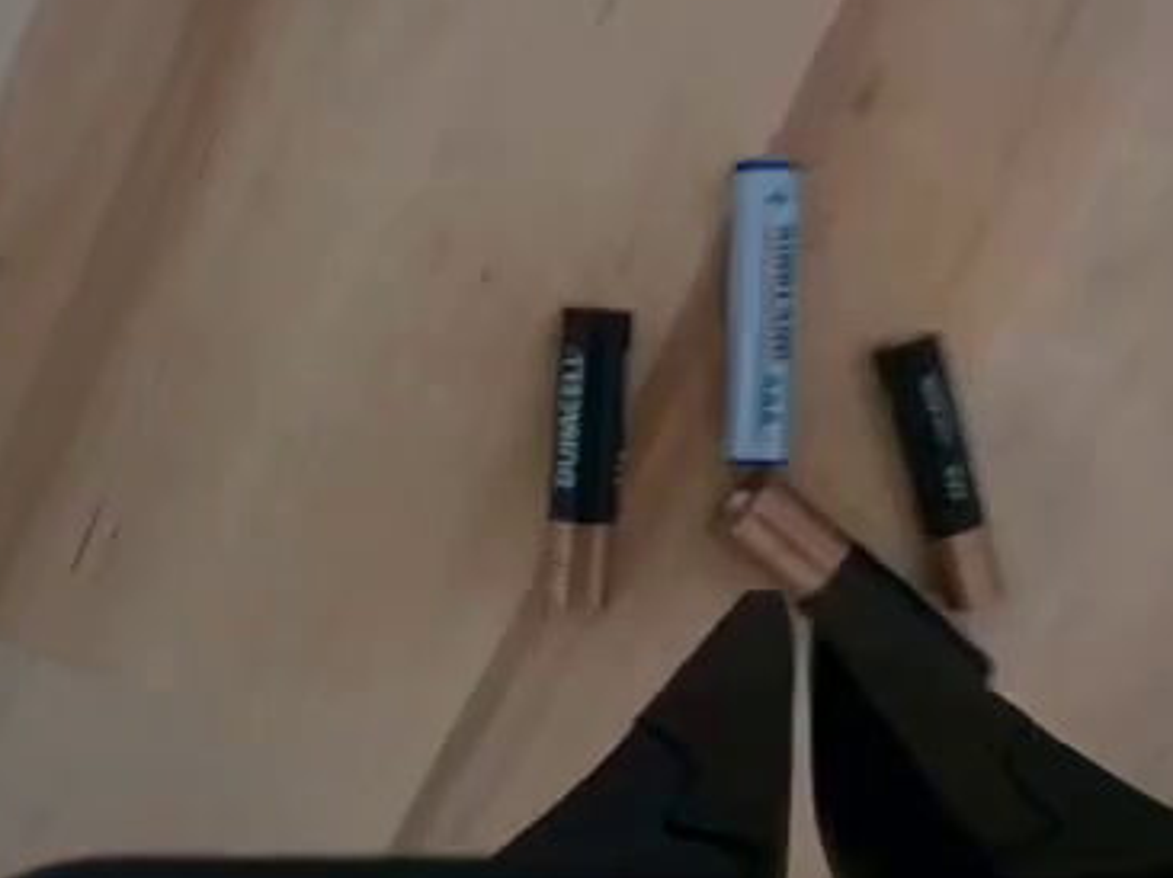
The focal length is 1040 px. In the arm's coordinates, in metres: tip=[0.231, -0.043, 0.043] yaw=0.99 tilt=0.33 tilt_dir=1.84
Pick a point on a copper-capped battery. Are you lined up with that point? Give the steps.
Copper-capped battery: at (780, 539)
Spot straight below the gripper: (688, 552)
Gap right in the image ≈ 0.011 m
Gap up in the image ≈ 0.004 m
Image right, in the arm's axes = (cos(yaw), sin(yaw)) = (cos(0.99), sin(0.99)) = (0.549, 0.836)
Image up, in the arm's axes = (-sin(yaw), cos(yaw)) = (-0.836, 0.549)
Move = gap right · image right + gap up · image up = 0.011 · (0.549, 0.836) + 0.004 · (-0.836, 0.549) = (0.003, 0.011) m
Goal = tip + move = (0.231, -0.043) + (0.003, 0.011) = (0.234, -0.032) m
Length of the move = √(0.003² + 0.011²) = 0.011 m
Lined up (within 0.02 m)? 0.011 < 0.02, so yes
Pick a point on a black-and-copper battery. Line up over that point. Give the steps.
Black-and-copper battery: at (591, 463)
Spot straight below the gripper: (688, 552)
Gap right in the image ≈ -0.015 m
Gap up in the image ≈ 0.014 m
Image right, in the arm's axes = (cos(yaw), sin(yaw)) = (cos(0.99), sin(0.99)) = (0.549, 0.836)
Image up, in the arm's axes = (-sin(yaw), cos(yaw)) = (-0.836, 0.549)
Move = gap right · image right + gap up · image up = -0.015 · (0.549, 0.836) + 0.014 · (-0.836, 0.549) = (-0.020, -0.005) m
Goal = tip + move = (0.231, -0.043) + (-0.020, -0.005) = (0.211, -0.048) m
Length of the move = √((-0.020)² + (-0.005)²) = 0.021 m
Lined up before moving (within 0.02 m)? 0.021 ≥ 0.02, so no
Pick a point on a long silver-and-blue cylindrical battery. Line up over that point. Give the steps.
Long silver-and-blue cylindrical battery: at (761, 312)
Spot straight below the gripper: (688, 552)
Gap right in the image ≈ 0.008 m
Gap up in the image ≈ 0.035 m
Image right, in the arm's axes = (cos(yaw), sin(yaw)) = (cos(0.99), sin(0.99)) = (0.549, 0.836)
Image up, in the arm's axes = (-sin(yaw), cos(yaw)) = (-0.836, 0.549)
Move = gap right · image right + gap up · image up = 0.008 · (0.549, 0.836) + 0.035 · (-0.836, 0.549) = (-0.025, 0.026) m
Goal = tip + move = (0.231, -0.043) + (-0.025, 0.026) = (0.206, -0.017) m
Length of the move = √((-0.025)² + 0.026²) = 0.036 m
Lined up before moving (within 0.02 m)? 0.036 ≥ 0.02, so no
